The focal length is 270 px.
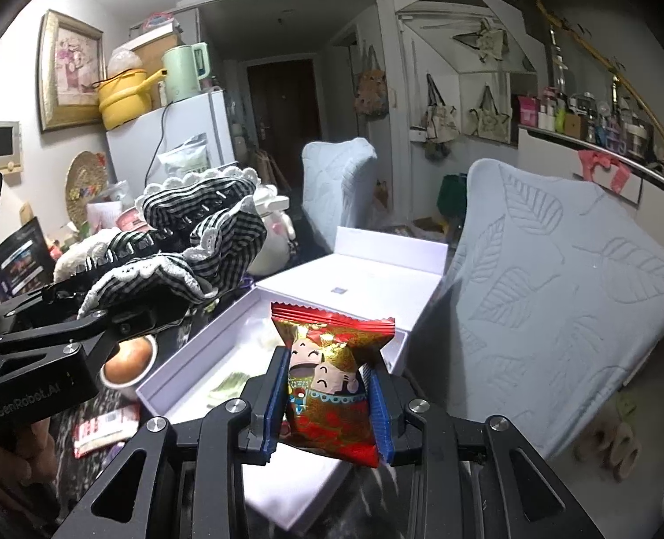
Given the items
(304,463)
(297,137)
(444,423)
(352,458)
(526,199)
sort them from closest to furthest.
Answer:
(444,423) < (352,458) < (304,463) < (526,199) < (297,137)

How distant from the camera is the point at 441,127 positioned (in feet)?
5.45

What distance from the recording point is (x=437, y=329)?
50.5cm

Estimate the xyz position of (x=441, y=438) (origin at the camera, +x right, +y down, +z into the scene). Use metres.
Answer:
(0.030, 0.046, 0.059)

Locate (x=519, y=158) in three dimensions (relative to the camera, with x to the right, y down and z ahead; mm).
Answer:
(1047, -636, 1161)

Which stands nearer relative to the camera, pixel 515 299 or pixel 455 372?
pixel 515 299

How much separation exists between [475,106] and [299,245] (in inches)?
82.50

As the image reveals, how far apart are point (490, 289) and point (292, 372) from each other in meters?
0.43

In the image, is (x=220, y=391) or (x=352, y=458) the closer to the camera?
(x=352, y=458)

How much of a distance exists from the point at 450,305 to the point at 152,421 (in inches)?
20.20

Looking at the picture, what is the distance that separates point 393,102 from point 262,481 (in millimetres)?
2002

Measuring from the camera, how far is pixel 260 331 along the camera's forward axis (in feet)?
1.20

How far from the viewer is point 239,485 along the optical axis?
0.05m

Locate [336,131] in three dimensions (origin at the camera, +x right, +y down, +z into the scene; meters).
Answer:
(0.060, -1.824, 3.253)

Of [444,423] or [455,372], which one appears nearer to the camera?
[444,423]

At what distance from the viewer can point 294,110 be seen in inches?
128.82

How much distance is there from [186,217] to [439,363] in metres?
0.50

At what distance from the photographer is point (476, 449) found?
58 millimetres

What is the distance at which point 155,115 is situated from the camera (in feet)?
2.41

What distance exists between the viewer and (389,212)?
2.10 meters

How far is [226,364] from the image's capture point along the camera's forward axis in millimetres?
317

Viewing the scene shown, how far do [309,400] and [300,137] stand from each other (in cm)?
391.0

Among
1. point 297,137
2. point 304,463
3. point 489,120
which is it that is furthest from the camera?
point 297,137
